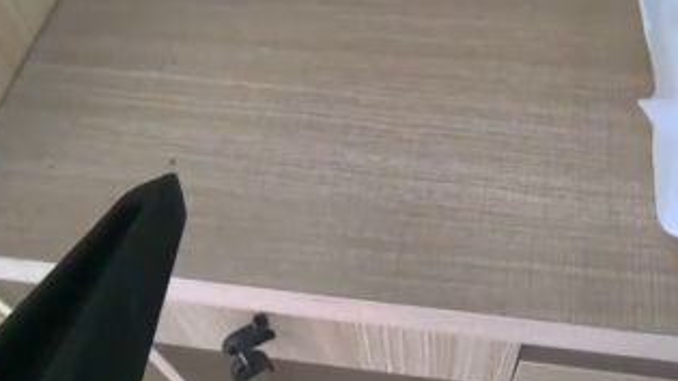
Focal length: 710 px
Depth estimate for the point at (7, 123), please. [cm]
40.1 cm or so.
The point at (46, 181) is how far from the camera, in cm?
Depth: 37.6 cm.
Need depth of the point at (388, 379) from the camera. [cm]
The depth is 85.1 cm.
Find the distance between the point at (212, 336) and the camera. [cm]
41.3 cm.
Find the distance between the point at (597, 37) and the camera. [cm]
Somewhere near 39.3 cm.
